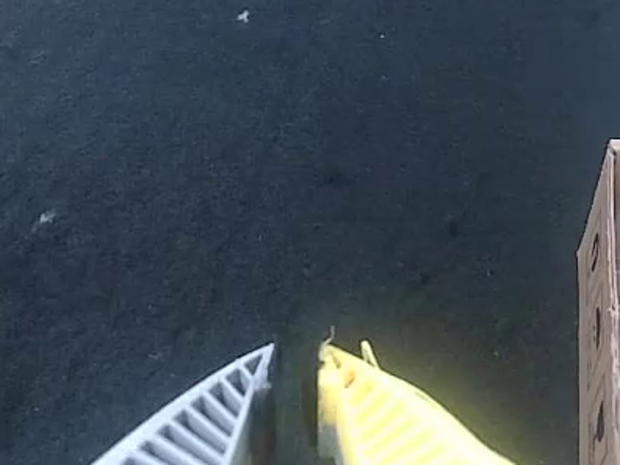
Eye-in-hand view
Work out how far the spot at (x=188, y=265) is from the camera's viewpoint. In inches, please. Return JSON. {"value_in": 12.0}
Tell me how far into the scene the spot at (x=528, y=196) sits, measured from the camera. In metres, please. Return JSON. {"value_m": 0.314}
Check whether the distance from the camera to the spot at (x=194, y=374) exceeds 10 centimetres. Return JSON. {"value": true}
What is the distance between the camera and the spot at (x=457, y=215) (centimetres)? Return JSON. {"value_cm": 31.0}
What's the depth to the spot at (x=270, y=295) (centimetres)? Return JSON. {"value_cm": 28.8}
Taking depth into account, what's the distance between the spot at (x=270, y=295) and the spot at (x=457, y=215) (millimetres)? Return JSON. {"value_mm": 91}
